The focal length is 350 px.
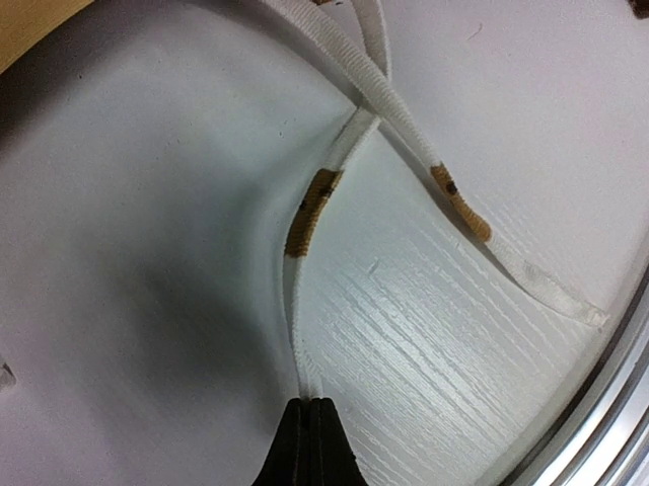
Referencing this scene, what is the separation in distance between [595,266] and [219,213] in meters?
0.163

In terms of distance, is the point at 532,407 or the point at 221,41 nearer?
the point at 532,407

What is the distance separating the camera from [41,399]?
10.9 cm

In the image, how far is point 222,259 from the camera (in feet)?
0.389

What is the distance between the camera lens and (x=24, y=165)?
12.3 centimetres

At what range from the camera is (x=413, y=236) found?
121 millimetres

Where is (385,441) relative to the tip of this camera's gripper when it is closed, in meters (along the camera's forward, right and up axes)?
(0.017, 0.026, -0.022)

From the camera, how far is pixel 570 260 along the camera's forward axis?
0.121 meters

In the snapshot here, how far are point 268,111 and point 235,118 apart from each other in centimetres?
1.3

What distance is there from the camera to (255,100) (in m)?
0.127

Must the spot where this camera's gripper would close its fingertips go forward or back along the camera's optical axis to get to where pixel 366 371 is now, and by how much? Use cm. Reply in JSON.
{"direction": "forward", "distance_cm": 2.1}

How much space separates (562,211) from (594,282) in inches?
1.47

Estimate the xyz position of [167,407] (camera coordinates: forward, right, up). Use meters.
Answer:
(0.111, -0.055, -0.064)

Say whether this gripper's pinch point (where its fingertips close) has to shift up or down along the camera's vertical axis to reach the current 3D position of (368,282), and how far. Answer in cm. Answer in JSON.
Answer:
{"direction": "up", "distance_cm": 3.7}

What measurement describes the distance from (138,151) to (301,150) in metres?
0.066

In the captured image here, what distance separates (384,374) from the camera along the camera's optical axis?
0.373ft

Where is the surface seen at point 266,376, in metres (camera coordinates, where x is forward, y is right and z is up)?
(0.113, -0.017, -0.048)

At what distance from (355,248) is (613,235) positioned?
5.09 inches

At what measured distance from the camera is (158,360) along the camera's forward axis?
0.371 feet

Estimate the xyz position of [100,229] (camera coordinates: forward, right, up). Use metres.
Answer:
(0.119, -0.085, 0.003)

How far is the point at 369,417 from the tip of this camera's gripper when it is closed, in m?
0.030

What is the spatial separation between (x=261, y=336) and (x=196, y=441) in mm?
50

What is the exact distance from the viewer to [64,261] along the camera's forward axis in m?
0.117
